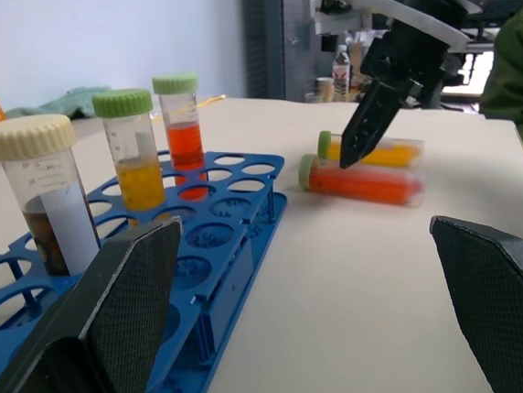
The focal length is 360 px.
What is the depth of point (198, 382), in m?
0.171
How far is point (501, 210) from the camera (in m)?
0.319
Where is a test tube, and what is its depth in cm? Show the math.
Position in the image: (368, 182)
Edge pixels: (299, 172), (423, 189)
Apparent size = sqrt((423 - 299)**2 + (189 - 172)**2) = 125 px
Real size ~ 11.5 cm
Depth = focal length * real size / apparent size = 360 * 11.5 / 125 = 33.1 cm
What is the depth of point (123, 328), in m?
0.065
